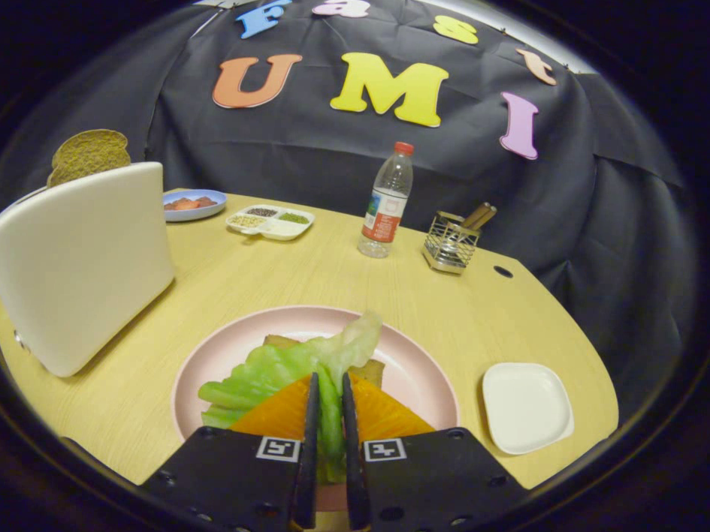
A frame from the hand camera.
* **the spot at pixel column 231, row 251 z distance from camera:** 0.358 m
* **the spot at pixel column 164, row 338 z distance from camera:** 0.173 m
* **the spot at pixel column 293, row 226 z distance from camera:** 0.456 m
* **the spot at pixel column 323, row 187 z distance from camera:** 0.715 m
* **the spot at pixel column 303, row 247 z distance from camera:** 0.427 m
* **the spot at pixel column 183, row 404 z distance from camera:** 0.106 m
